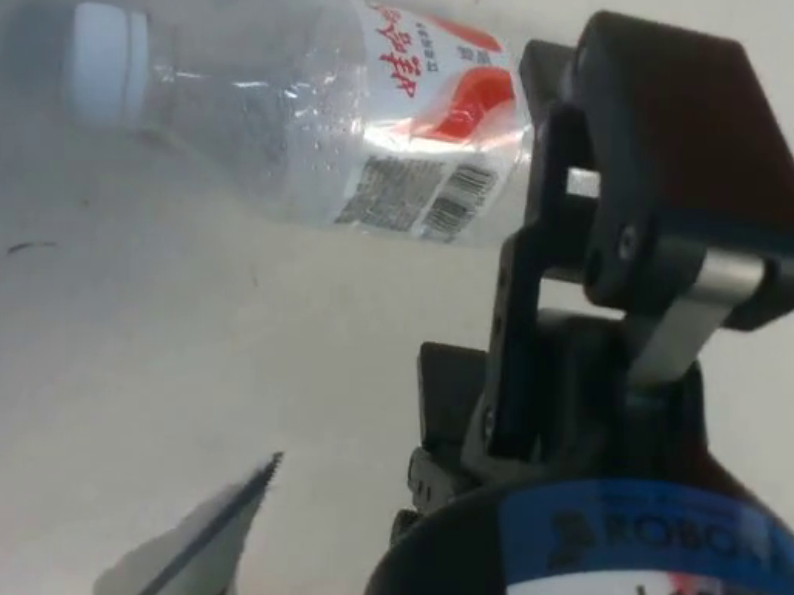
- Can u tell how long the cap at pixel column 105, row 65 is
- About 30 mm.
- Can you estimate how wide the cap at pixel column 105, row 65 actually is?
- About 20 mm.
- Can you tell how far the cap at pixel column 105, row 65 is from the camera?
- About 240 mm.
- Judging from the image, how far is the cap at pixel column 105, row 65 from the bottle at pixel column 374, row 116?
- About 70 mm.
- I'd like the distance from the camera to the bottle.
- About 251 mm.
